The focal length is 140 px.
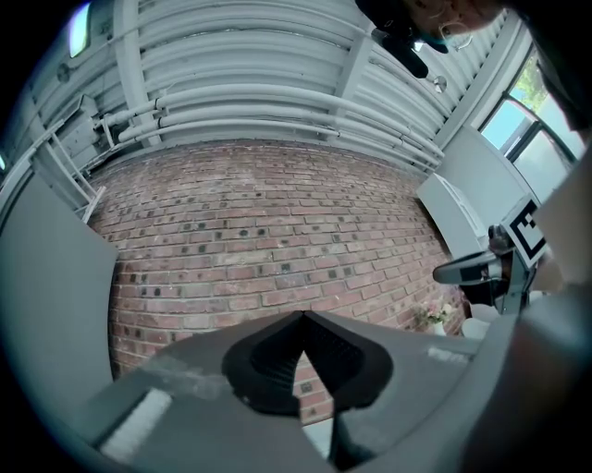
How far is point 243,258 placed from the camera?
0.542 meters

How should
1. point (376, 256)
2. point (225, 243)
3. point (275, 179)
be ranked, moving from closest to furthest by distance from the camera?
1. point (225, 243)
2. point (376, 256)
3. point (275, 179)

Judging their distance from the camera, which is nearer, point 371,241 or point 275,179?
point 371,241

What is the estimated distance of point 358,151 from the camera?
4.203 feet

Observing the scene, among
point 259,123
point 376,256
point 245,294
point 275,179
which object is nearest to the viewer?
point 245,294

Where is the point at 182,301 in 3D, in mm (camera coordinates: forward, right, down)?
(410, -435, 235)

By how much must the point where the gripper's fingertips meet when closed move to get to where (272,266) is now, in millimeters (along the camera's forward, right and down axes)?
(440, -113, 56)

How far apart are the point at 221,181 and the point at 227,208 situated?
0.220 metres

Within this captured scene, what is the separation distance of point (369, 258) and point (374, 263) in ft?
0.122

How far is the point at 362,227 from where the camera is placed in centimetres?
74.6

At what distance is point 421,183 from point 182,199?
7.816ft

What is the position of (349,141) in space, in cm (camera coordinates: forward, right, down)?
(117.7, 50.5, -97.6)

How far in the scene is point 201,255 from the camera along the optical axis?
50.8cm

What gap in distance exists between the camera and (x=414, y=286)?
24.79 inches

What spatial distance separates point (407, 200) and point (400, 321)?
3.389 feet

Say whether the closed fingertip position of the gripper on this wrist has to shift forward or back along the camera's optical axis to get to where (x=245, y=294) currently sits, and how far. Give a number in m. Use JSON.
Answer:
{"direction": "forward", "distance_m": 0.372}

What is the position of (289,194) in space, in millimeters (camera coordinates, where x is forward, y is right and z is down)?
(758, -47, -253)

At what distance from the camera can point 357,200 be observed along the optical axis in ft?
2.818

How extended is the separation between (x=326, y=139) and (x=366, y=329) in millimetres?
1543

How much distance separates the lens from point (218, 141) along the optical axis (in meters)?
0.930

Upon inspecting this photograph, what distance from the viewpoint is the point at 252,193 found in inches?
28.07

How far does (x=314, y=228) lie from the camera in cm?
67.8

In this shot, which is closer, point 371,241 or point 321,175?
point 371,241

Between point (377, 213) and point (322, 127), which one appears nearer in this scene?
point (377, 213)

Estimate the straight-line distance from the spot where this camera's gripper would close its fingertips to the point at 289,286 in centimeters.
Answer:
43.8

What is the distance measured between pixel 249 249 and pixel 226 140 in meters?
1.039

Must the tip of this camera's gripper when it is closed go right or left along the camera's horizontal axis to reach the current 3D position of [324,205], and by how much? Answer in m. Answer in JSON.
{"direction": "right", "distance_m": 0.138}
